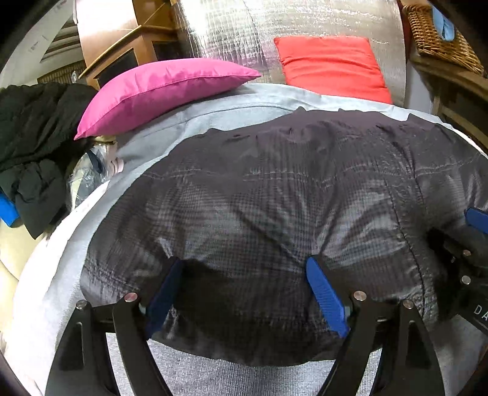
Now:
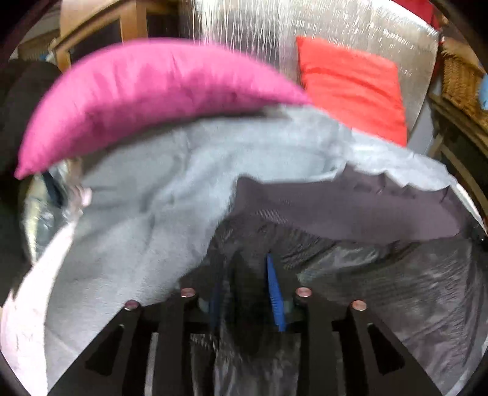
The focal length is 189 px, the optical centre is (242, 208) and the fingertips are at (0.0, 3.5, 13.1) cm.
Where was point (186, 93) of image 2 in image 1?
[175, 85]
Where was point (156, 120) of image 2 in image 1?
[162, 104]
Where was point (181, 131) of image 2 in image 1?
[181, 112]
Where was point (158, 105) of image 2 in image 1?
[161, 93]
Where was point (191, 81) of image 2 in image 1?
[177, 77]
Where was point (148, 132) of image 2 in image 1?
[160, 117]
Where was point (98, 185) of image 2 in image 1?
[129, 153]
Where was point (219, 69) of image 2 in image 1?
[192, 68]
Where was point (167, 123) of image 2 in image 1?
[171, 109]
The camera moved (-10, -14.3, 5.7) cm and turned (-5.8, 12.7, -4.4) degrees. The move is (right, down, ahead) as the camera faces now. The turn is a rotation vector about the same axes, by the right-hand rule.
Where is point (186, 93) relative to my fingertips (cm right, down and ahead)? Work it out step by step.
Same point in image 1: (175, 85)
Lens distortion: too large to triangulate
Depth ≈ 15.9 cm
Right of the camera ≈ -5.7 cm
Down from the camera ≈ -11.7 cm
From the fingertips = (right, down, depth) - fingertips = (-5.7, -11.7, 15.9) - (0.0, 3.5, 13.1) = (-5.7, -15.2, 2.8) cm
Between the fingers? no
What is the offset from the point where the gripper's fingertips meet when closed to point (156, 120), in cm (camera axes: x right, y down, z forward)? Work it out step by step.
Same point in image 1: (162, 104)
Lens distortion: too large to triangulate
Depth ≈ 18.0 cm
Right of the camera ≈ -9.6 cm
Down from the camera ≈ -10.0 cm
From the fingertips = (right, down, depth) - fingertips = (-9.6, -10.0, 18.0) - (0.0, 3.5, 13.1) = (-9.6, -13.5, 4.9) cm
Between the fingers? no
